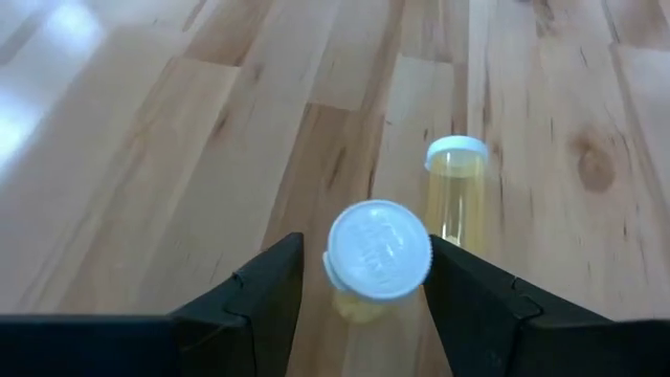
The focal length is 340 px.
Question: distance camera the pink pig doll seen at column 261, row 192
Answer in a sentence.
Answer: I don't see a pink pig doll.

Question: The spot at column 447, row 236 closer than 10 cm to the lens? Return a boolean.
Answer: false

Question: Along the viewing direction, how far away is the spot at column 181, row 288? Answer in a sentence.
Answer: The spot at column 181, row 288 is at a depth of 13.8 cm.

